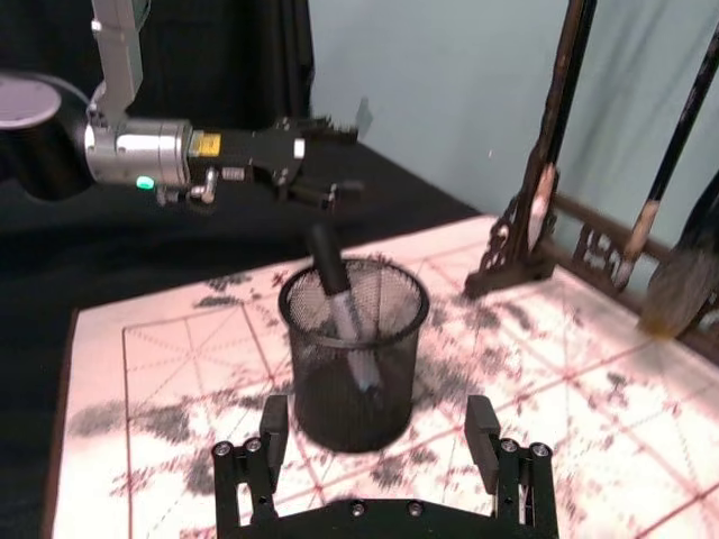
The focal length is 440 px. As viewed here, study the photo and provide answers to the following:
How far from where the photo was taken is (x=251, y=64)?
3.016 feet

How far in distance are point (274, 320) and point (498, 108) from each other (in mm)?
370

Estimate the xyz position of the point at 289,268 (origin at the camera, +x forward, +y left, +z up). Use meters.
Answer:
(0.465, 0.071, 0.000)

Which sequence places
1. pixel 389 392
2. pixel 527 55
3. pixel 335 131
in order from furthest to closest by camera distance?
pixel 527 55
pixel 335 131
pixel 389 392

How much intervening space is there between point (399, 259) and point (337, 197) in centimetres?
14.5

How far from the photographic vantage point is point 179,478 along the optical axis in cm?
26.4

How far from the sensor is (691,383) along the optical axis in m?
0.33

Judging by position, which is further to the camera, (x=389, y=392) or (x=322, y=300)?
(x=322, y=300)

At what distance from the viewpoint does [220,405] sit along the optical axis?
0.31 m

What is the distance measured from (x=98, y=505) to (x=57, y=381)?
0.12 metres

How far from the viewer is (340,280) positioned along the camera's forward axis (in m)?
0.28

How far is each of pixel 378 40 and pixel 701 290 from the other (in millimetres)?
612

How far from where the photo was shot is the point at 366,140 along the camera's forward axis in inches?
32.26

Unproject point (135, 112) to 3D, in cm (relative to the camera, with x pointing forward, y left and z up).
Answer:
(84.7, 42.7, 30.2)

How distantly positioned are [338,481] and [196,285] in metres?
0.25

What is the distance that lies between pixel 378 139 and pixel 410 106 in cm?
11.5

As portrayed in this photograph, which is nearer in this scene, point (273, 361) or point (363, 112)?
point (273, 361)

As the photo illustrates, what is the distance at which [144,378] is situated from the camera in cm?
33.2

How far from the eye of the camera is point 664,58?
0.36 m

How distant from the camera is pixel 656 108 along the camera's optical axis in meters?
0.38

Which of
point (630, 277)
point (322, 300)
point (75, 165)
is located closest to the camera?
point (322, 300)

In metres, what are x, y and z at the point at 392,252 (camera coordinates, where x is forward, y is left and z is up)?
(0.497, -0.040, 0.019)

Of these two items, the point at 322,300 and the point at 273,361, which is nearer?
the point at 322,300
